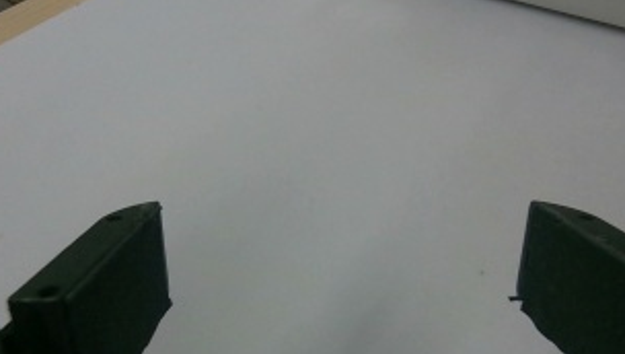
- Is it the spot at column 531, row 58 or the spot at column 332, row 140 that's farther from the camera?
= spot at column 531, row 58
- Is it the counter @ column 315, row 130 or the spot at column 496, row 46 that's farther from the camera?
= spot at column 496, row 46
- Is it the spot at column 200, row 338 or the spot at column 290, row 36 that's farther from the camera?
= spot at column 290, row 36
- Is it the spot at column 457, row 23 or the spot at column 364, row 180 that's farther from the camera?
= spot at column 457, row 23
